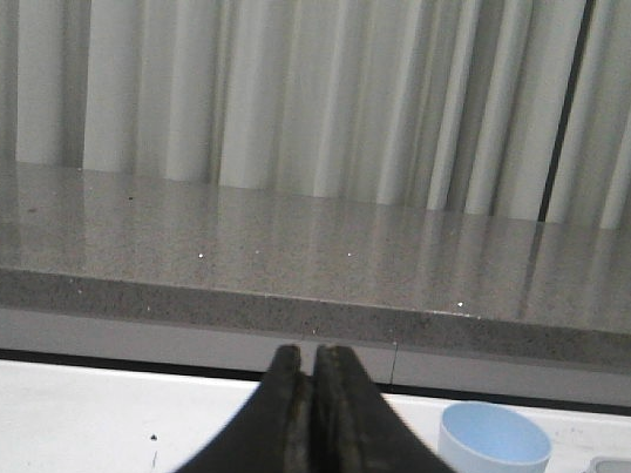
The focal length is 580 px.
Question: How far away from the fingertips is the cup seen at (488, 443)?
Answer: It's 361 millimetres.

